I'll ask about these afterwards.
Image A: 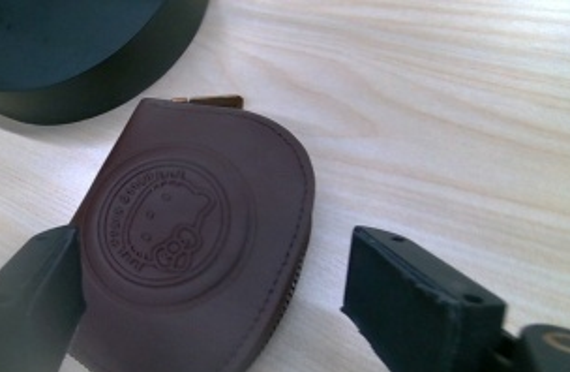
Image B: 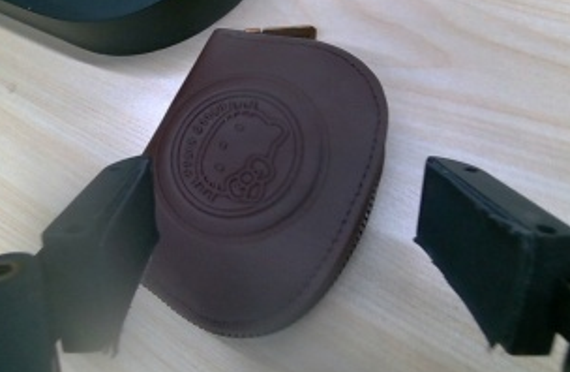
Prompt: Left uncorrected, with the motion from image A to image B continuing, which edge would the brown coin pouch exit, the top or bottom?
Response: top

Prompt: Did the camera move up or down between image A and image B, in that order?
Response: down

